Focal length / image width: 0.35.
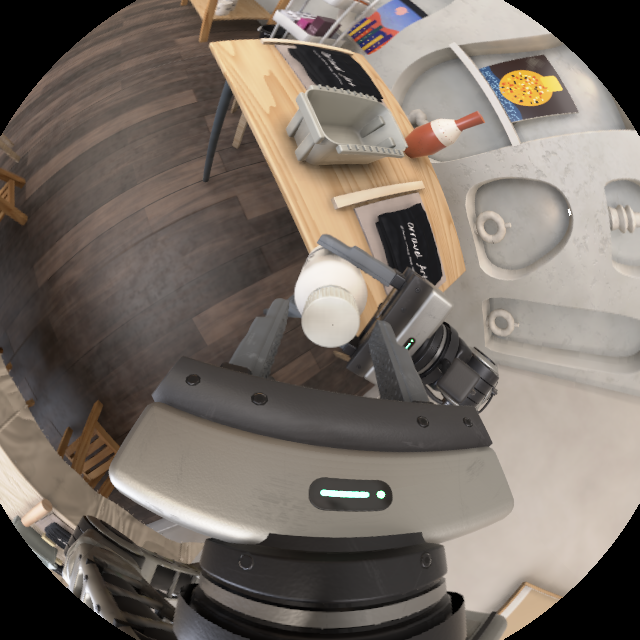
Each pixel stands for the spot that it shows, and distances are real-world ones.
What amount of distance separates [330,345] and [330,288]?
40 millimetres

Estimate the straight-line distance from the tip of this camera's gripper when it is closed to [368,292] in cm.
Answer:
27.4

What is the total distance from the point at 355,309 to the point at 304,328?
0.04 meters

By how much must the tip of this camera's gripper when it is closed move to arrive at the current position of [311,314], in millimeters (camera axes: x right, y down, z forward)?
(-13, -5, -6)

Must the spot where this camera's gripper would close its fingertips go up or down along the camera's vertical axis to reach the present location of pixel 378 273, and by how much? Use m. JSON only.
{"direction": "up", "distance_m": 0.042}

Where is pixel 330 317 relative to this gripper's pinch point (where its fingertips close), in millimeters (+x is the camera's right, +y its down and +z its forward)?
(-1, -3, -5)

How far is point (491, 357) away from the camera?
3.641 feet

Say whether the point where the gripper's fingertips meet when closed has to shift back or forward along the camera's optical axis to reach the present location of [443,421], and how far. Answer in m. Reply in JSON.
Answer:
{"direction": "back", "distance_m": 0.092}

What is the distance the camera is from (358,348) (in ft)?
0.70

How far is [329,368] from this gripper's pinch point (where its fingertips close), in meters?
1.18

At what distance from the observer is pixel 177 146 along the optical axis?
0.73m

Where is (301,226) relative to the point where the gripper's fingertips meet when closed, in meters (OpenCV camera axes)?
(-0.037, -0.152, 0.183)

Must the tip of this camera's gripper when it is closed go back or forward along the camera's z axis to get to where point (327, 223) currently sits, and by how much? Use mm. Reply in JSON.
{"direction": "forward", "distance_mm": 202}

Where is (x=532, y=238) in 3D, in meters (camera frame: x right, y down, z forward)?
(1.060, -0.407, 0.691)

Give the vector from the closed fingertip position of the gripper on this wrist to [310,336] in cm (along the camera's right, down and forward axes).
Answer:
(-1.4, 1.0, 0.3)

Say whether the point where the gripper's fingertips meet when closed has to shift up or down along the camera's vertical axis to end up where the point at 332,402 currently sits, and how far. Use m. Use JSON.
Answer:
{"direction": "down", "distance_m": 0.022}

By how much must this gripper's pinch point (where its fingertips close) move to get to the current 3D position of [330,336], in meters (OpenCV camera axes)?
(0.000, 0.010, 0.002)

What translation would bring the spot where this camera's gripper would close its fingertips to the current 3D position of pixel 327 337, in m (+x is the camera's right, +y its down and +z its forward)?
(-0.002, 0.011, 0.002)

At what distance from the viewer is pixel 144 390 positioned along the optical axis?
0.81m

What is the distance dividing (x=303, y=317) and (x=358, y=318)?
0.04 metres
